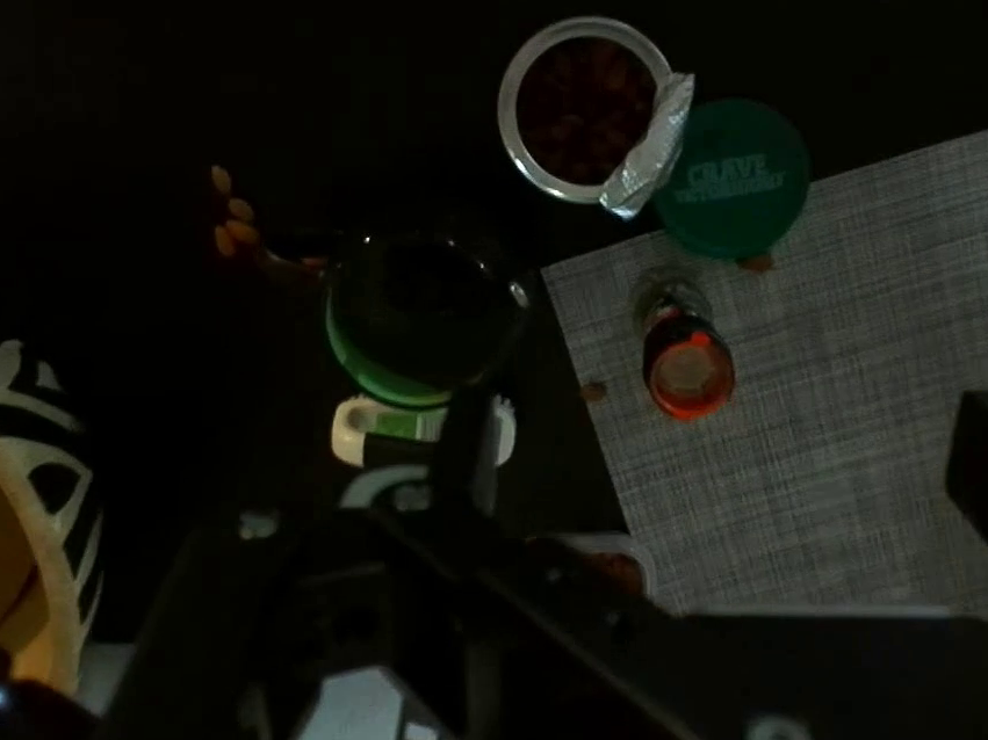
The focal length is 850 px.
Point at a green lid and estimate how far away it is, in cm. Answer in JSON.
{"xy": [734, 176], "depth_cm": 46.7}
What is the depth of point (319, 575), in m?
0.109
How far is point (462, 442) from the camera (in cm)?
13.4
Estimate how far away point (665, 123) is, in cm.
40.0
